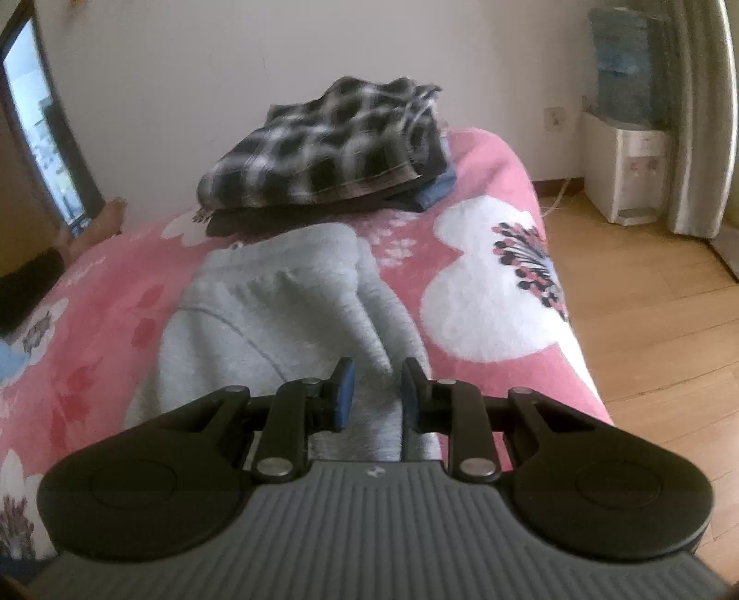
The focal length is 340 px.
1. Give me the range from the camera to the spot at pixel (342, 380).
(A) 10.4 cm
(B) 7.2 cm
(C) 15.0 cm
A
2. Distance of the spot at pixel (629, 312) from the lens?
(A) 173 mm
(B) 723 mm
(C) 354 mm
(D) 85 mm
B
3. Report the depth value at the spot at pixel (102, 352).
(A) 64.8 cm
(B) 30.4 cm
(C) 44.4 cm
B
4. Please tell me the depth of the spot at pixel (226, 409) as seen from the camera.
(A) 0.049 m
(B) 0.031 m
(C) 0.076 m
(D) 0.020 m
C
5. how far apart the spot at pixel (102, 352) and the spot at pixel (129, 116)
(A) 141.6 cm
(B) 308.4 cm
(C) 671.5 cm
A
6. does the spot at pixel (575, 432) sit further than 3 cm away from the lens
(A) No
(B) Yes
B
